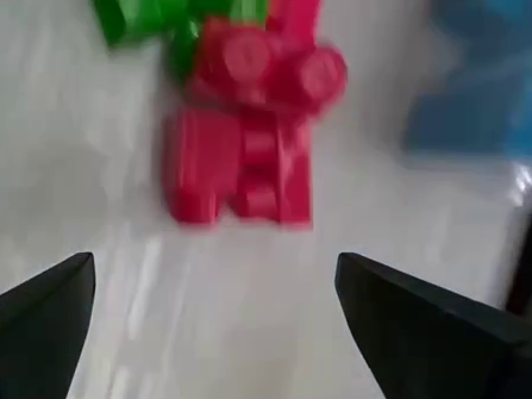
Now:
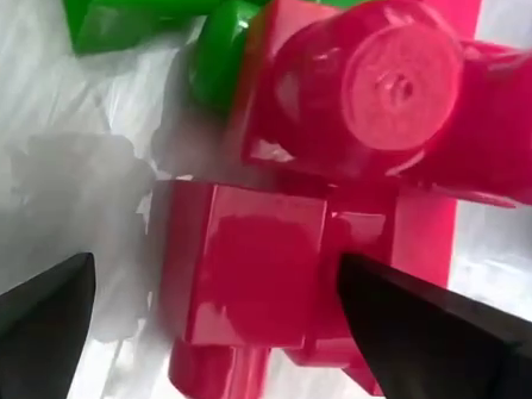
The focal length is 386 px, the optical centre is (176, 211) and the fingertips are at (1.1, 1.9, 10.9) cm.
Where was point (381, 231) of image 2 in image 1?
[272, 145]
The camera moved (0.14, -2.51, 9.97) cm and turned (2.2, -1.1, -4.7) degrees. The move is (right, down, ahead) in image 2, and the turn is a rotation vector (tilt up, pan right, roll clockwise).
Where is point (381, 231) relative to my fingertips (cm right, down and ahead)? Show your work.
In image 1: (272, 145)
Lens distortion: small
Without the rotation = (272, 145) rotated by (-2.2, 1.1, 4.7) degrees = (284, 168)
Parallax in x = 284 - 381 = -97 px
Pixels from centre = 284 - 176 = 108 px
Depth = (focal length * move right - pixels from centre * move ahead) / parallax = (386 * 0.14 - 108 * 9.97) / (-97) = (54.04 - 1076.76) / (-97) = -1022.72 / (-97) = 10.5 cm
Right of the camera = (x - centre x) * depth / focal length = (381 - 176) * 10.5 / 386 = 5.6 cm
Down from the camera = (y - centre y) * depth / focal length = (231 - 211) * 10.5 / 386 = 0.5 cm
Offset = (right, down, depth) - fingertips = (5.6, 0.5, 10.5) - (1.1, 1.9, 10.9) = (4.5, -1.4, -0.4) cm
Between the fingers? maybe
